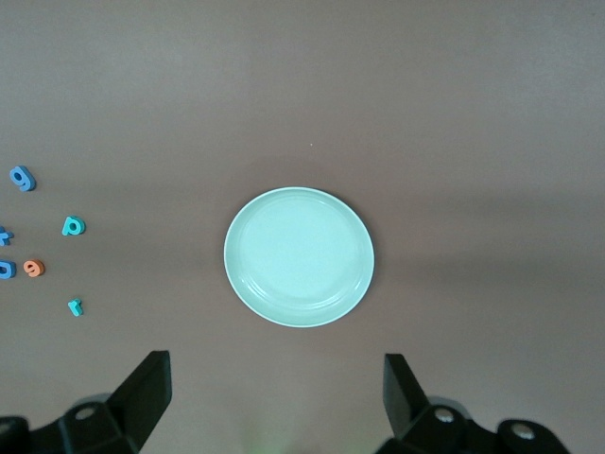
Determine whether the blue plate is narrower than 8 cm. No
distance from camera to the blue plate? I need it in centimetres. Tell me briefly. 49.8 cm from the camera.
